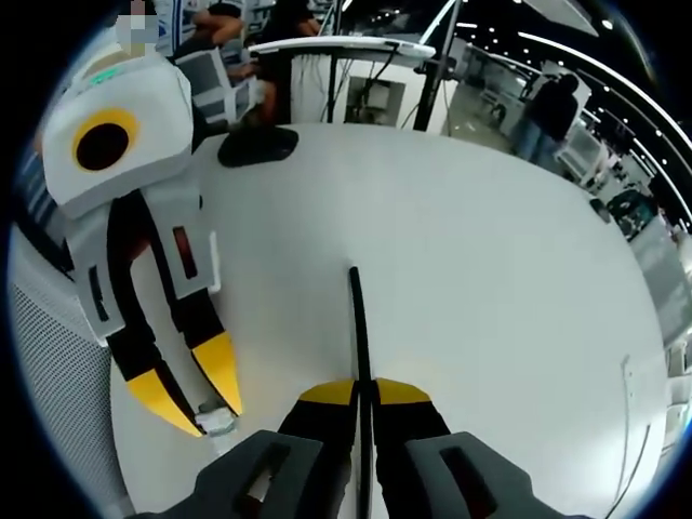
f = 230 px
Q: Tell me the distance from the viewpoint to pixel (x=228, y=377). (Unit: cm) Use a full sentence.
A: The distance from the camera to pixel (x=228, y=377) is 9.2 centimetres.
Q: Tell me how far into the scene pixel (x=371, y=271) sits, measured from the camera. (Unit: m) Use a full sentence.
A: The depth of pixel (x=371, y=271) is 0.163 metres.
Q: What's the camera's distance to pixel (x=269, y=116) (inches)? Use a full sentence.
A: From where the picture was taken, pixel (x=269, y=116) is about 51.7 inches away.
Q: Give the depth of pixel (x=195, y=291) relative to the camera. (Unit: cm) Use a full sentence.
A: The camera is separated from pixel (x=195, y=291) by 8.9 centimetres.
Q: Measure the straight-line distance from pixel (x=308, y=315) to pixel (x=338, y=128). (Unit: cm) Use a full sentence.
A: Measured in 3D, the distance from pixel (x=308, y=315) to pixel (x=338, y=128) is 28.1 centimetres.
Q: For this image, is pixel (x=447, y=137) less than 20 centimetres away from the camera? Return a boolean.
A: false
